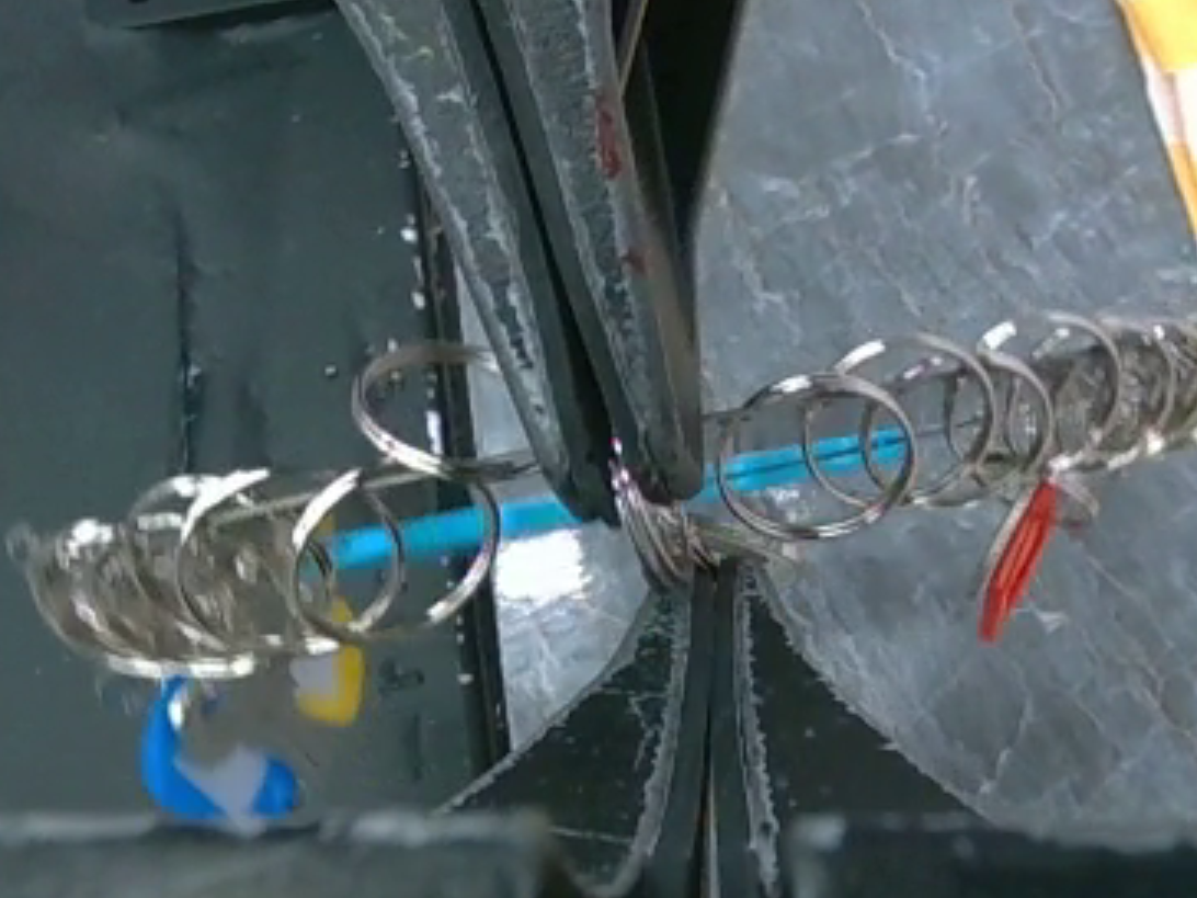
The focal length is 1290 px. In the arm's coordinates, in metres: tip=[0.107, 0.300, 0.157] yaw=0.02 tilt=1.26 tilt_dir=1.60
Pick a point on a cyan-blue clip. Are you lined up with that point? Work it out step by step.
Cyan-blue clip: pixel (248, 791)
Spot straight below the gripper: (717, 593)
Offset right in the image ~ -0.107 m
Offset up in the image ~ -0.007 m
Image right, in the arm's axes = (cos(yaw), sin(yaw)) = (cos(0.02), sin(0.02)) = (1.000, 0.020)
Image up, in the arm's axes = (-sin(yaw), cos(yaw)) = (-0.020, 1.000)
Move = offset right * image right + offset up * image up = -0.107 * (1.000, 0.020) + (-0.007) * (-0.020, 1.000) = (-0.107, -0.009) m
New position = tip + move = (0.107, 0.300) + (-0.107, -0.009) = (0.000, 0.291) m
Distance to move = sqrt((-0.107)**2 + (-0.009)**2) = 0.107 m
Lined up (within 0.02 m)? 0.107 >= 0.02, so no
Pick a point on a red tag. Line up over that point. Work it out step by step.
Red tag: pixel (1021, 550)
Spot straight below the gripper: (717, 593)
Offset right in the image ~ 0.064 m
Offset up in the image ~ 0.044 m
Image right, in the arm's axes = (cos(yaw), sin(yaw)) = (cos(0.02), sin(0.02)) = (1.000, 0.020)
Image up, in the arm's axes = (-sin(yaw), cos(yaw)) = (-0.020, 1.000)
Move = offset right * image right + offset up * image up = 0.064 * (1.000, 0.020) + 0.044 * (-0.020, 1.000) = (0.063, 0.045) m
New position = tip + move = (0.107, 0.300) + (0.063, 0.045) = (0.170, 0.345) m
Distance to move = sqrt(0.063**2 + 0.045**2) = 0.077 m
Already lined up (within 0.02 m)? 0.077 >= 0.02, so no
